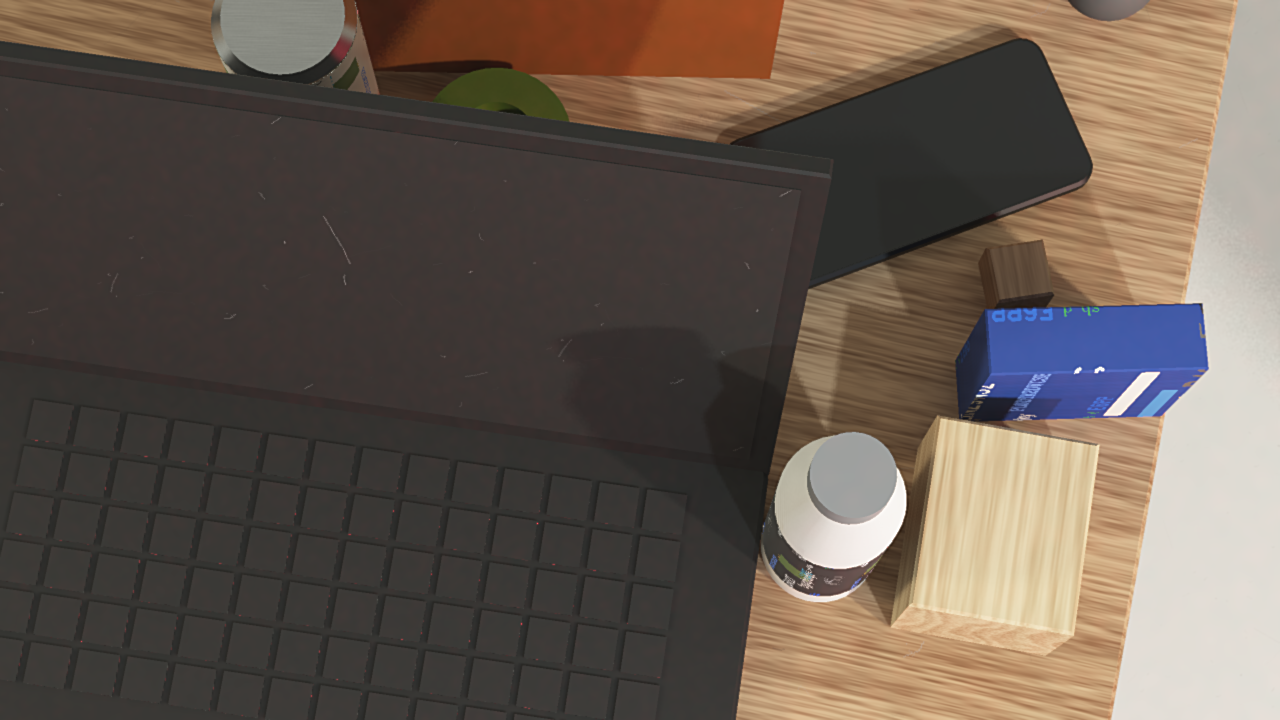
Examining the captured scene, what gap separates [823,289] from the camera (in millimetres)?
968

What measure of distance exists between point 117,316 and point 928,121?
1.111ft

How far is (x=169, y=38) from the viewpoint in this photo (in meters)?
0.99

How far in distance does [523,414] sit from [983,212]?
0.21m

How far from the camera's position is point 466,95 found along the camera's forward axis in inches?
38.07

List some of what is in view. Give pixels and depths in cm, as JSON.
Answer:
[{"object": "block", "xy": [1016, 276], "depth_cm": 94.6}, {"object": "box", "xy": [1080, 361], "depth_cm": 87.9}]

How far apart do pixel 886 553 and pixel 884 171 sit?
0.16 m

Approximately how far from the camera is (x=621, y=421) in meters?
0.92

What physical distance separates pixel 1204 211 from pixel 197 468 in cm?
104.8

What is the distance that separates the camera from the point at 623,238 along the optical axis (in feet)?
2.67

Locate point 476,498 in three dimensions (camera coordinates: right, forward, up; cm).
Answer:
(-6.5, 93.2, -5.5)

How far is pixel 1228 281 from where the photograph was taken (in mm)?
1765

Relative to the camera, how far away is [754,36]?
94.5 centimetres

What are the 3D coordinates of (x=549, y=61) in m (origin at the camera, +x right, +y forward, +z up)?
(-0.037, 0.975, 0.124)

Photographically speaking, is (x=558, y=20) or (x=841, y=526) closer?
(x=841, y=526)

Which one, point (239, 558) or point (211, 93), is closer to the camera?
point (211, 93)

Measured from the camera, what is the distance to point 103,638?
91.6 centimetres

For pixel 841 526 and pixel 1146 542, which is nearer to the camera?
pixel 841 526
